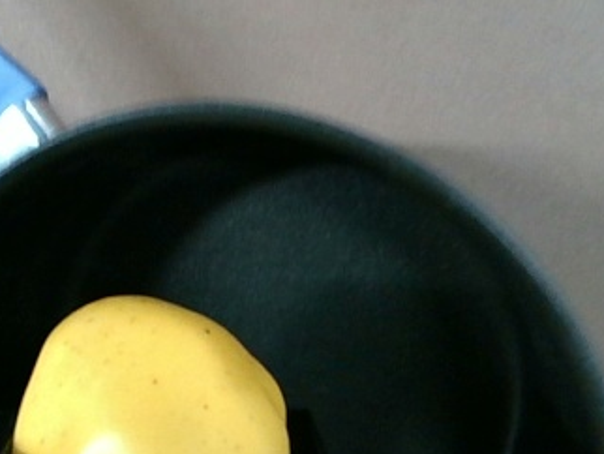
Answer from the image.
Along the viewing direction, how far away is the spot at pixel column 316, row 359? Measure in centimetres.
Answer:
23.7
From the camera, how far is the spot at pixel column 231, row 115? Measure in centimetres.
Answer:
14.6
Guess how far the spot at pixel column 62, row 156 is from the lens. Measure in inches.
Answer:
6.1
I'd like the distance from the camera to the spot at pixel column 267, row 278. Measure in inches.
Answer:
9.3
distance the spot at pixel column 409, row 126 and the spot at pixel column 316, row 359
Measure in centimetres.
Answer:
7.9
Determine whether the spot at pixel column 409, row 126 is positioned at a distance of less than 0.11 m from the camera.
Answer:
No
